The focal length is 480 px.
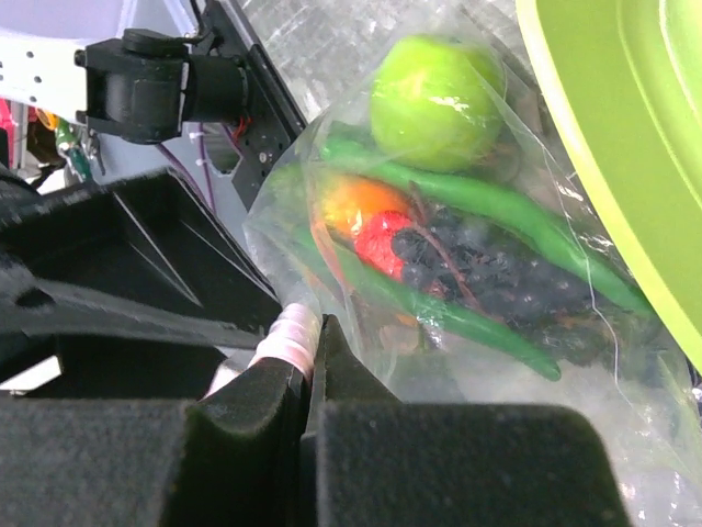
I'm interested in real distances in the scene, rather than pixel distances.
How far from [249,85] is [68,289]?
0.37 meters

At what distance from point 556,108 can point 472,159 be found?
0.355 ft

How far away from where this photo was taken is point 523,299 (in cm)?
30.3

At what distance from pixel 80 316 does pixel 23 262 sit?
0.03 meters

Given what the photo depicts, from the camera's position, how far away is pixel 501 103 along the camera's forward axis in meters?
0.29

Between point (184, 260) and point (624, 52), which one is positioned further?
point (624, 52)

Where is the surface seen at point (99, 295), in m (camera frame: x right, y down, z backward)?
(-0.073, 0.009, -0.135)

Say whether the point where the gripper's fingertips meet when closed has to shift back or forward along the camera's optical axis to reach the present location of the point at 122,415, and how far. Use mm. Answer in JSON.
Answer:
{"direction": "back", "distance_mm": 117}

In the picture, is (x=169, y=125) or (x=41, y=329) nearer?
(x=41, y=329)

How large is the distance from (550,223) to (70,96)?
0.37 meters

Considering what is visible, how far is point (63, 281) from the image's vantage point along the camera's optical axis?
0.460 feet

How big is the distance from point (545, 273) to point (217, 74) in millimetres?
333

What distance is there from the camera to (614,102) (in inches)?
8.38

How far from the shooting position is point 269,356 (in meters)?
0.10

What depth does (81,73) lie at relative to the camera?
14.50 inches

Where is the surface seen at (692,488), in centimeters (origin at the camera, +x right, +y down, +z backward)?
(18.4, 12.1, -25.9)

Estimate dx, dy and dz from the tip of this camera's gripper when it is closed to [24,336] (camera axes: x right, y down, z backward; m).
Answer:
(-0.104, 0.008, -0.013)

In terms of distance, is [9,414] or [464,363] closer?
[9,414]

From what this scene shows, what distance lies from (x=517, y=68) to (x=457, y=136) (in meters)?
0.05

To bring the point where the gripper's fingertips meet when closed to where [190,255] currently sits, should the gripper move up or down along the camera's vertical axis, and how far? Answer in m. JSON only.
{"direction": "up", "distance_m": 0.021}

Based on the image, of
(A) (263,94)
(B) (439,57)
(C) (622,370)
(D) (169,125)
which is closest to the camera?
(C) (622,370)

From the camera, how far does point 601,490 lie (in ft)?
0.10

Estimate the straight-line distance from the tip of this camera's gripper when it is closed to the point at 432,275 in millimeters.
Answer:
192

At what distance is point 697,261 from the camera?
198 millimetres

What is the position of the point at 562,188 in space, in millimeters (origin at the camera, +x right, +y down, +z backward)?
(124, -44, -282)

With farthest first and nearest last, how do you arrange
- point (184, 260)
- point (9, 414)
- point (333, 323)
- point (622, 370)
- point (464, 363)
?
point (464, 363)
point (622, 370)
point (184, 260)
point (333, 323)
point (9, 414)

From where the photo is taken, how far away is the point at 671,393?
25.8cm
